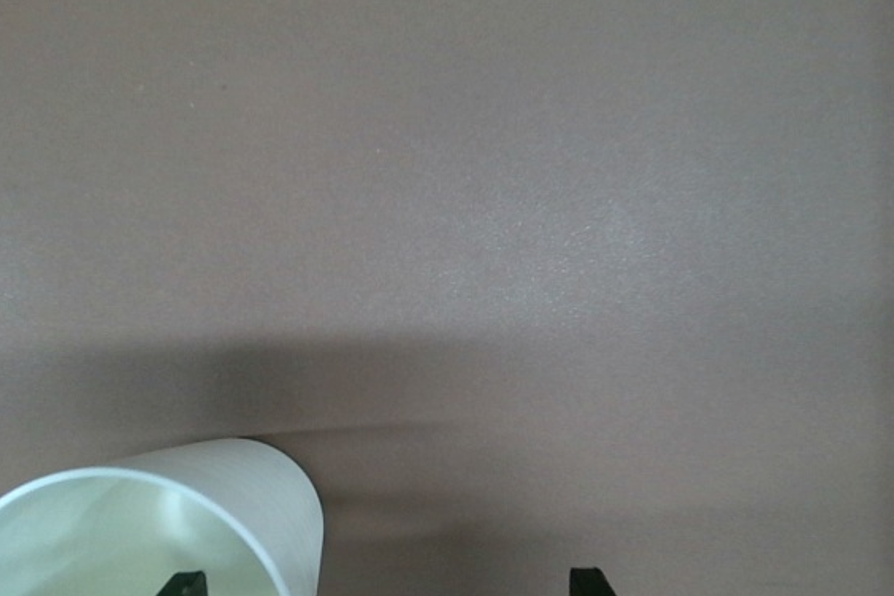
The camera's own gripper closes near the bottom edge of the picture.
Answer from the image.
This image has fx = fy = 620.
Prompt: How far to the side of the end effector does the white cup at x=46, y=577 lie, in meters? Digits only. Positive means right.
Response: -0.080

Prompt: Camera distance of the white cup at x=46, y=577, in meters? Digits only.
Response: 0.144

